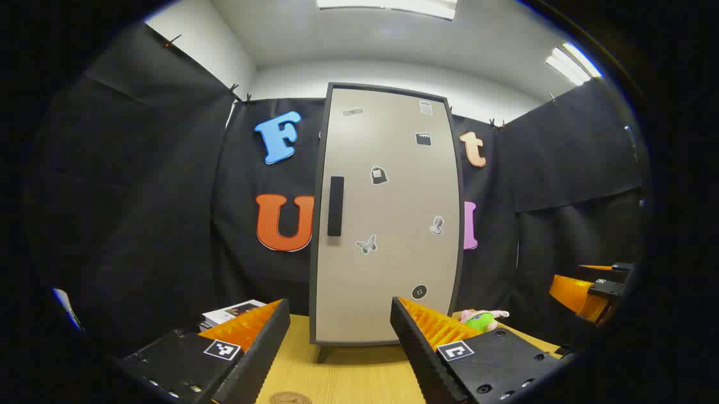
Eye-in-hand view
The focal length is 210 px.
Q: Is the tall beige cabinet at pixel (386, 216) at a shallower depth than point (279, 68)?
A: yes
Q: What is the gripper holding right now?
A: The gripper isn't holding anything; its jaws are open with nothing between them.
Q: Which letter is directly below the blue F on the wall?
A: The orange-red letter U is directly below the blue F.
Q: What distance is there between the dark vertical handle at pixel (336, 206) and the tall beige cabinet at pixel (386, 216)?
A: 12.3 centimeters
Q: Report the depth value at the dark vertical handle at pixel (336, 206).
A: 45.5 centimeters
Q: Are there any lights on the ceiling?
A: Yes, there are bright lights on the ceiling.
